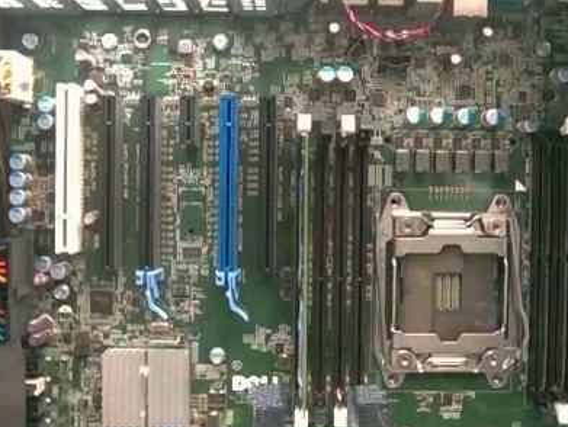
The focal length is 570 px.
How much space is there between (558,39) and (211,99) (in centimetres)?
18.9

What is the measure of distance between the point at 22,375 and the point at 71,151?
113 millimetres

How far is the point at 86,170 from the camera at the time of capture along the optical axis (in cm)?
30.3

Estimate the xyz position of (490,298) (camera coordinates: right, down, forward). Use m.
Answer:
(0.110, 0.045, 0.305)

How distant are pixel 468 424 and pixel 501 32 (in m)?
0.212

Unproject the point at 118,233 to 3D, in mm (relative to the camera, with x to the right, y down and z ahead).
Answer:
(-87, 10, 300)

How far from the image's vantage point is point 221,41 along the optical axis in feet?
0.981

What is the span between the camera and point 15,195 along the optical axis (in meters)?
0.296

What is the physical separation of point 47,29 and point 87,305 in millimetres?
149

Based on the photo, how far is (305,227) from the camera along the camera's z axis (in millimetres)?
277

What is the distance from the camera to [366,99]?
0.990ft

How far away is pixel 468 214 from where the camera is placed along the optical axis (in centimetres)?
30.1

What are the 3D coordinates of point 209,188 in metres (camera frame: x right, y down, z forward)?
(-0.039, -0.014, 0.304)

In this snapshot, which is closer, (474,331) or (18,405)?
(18,405)

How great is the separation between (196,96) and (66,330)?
143 mm

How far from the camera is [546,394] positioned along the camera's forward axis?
11.88 inches

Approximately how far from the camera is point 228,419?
310 millimetres

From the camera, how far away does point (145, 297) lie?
30.7 centimetres

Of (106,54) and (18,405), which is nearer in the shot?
(18,405)

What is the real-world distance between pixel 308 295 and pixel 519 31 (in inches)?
7.11

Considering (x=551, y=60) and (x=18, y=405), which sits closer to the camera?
(x=18, y=405)
